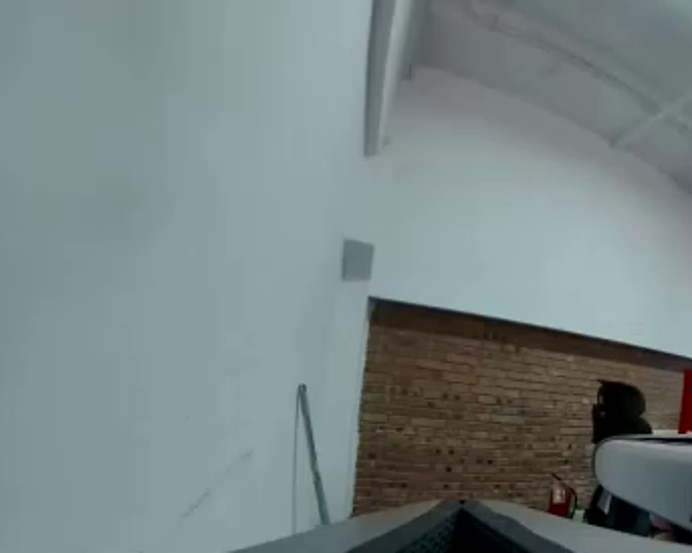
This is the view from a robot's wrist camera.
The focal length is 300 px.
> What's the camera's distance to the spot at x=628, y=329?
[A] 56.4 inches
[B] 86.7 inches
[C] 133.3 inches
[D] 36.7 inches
A
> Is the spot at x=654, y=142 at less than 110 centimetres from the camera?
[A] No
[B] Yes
A
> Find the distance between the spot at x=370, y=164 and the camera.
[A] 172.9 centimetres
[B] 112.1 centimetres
A
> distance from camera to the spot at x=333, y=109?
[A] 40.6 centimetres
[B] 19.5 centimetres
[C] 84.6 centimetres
C
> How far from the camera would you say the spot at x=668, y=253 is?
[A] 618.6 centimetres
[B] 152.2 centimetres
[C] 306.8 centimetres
B
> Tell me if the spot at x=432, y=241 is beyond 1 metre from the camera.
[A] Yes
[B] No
A
